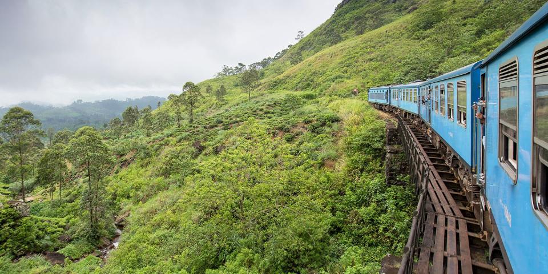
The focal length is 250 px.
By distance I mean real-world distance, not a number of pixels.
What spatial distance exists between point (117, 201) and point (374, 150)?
2038 cm

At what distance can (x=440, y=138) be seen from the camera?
28.4 feet

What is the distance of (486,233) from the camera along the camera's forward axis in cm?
429

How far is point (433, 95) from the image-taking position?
9547 mm

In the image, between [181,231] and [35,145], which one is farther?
[35,145]

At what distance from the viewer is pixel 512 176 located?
2.79 m

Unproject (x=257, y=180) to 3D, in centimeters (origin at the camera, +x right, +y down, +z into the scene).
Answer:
(-68, 183, 1045)

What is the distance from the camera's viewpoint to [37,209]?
822 inches

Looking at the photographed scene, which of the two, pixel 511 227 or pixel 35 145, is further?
pixel 35 145

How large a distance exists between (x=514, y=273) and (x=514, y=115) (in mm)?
1725

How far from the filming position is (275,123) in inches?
905

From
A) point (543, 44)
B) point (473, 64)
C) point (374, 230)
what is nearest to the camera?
point (543, 44)

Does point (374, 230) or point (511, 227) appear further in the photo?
point (374, 230)

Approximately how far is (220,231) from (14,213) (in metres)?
12.4

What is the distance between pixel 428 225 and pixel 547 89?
136 inches

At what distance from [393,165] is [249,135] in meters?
9.12

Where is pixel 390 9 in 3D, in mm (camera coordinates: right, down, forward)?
(35335, -38808, 76000)

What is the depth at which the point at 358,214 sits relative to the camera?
8.80 m

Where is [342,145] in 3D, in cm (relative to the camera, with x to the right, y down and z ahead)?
(383, 50, 1404)

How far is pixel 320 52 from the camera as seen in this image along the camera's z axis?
66.9 metres

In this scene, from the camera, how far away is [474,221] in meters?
5.00

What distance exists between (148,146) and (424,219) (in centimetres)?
2980

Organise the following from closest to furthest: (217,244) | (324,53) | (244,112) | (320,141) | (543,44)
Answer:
(543,44) → (217,244) → (320,141) → (244,112) → (324,53)
